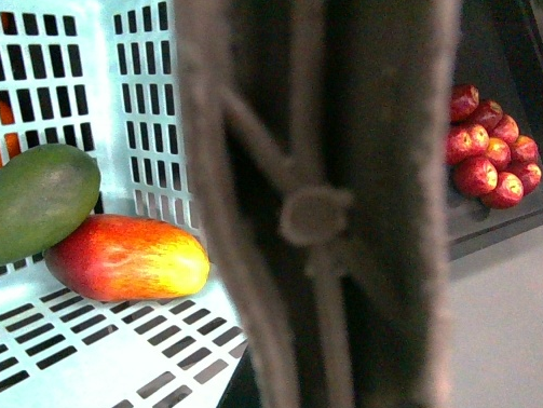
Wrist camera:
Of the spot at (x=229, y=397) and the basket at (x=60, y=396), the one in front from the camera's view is the spot at (x=229, y=397).
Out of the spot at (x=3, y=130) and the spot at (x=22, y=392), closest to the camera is the spot at (x=22, y=392).
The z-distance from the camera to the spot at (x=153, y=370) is 23.7 cm.
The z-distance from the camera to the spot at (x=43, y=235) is 25.7 cm.
